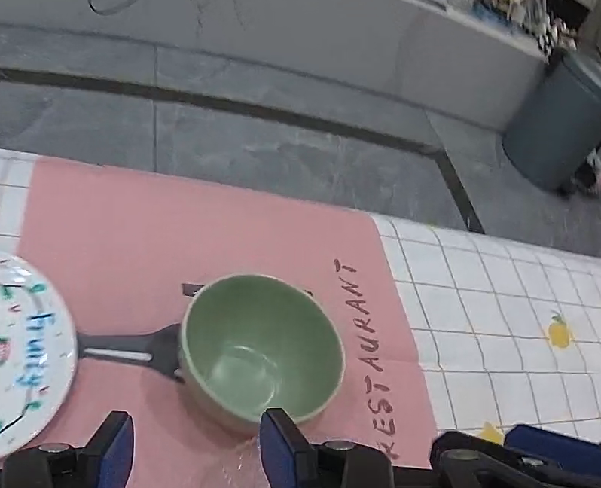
est. distance the green bowl near (x=263, y=351) to the pink mat near (x=123, y=236): 13cm
measured depth of the green bowl near (x=263, y=351): 34cm
distance from camera to the point at (x=366, y=95): 149cm
distant one of the point at (x=374, y=267), the pink mat near (x=123, y=236): the point at (x=374, y=267)
distance the point at (x=502, y=68) to the point at (x=368, y=330): 135cm
z offset the point at (x=486, y=79) from the point at (x=385, y=352): 113cm
camera range to the point at (x=310, y=285): 42cm
the point at (x=368, y=330) range from camera: 41cm
